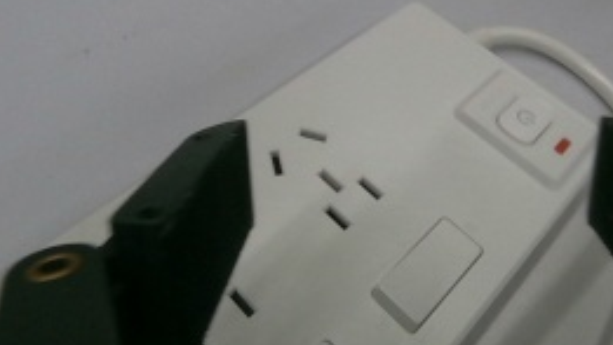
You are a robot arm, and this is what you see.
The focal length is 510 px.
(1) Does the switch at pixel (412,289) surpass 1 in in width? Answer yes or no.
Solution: No
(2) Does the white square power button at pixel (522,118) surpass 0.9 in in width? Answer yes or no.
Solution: No
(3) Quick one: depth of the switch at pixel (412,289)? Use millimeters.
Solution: Looks like 123 mm.
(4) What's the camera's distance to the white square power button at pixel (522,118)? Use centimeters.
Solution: I'd estimate 15.8 cm.
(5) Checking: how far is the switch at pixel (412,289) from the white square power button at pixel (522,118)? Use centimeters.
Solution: It's about 6.5 cm.
